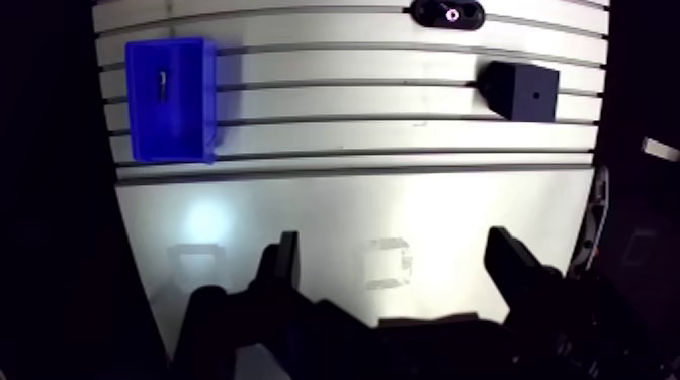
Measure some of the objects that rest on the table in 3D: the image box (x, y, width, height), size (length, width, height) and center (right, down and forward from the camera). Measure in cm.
- black box: [478, 61, 82, 61], [9.6, 7.5, 7.3], [24.8, -14.1, 49.1] cm
- blue plastic bin: [125, 38, 92, 125], [16.2, 11.0, 7.8], [-20.8, -11.4, 45.6] cm

